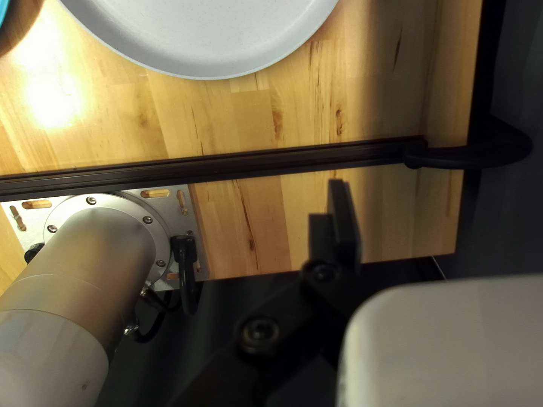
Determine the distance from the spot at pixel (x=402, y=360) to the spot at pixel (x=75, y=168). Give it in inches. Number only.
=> 15.9
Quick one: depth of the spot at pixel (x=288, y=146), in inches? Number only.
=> 15.4
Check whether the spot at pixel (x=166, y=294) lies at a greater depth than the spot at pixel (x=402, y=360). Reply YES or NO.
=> YES
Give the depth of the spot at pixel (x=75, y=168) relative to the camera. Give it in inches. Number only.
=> 15.9
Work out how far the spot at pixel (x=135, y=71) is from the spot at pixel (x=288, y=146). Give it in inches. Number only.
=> 6.0
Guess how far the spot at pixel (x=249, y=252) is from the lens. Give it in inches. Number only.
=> 17.7
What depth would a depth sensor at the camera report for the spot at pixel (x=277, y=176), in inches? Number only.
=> 15.8
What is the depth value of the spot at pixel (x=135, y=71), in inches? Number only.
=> 14.1
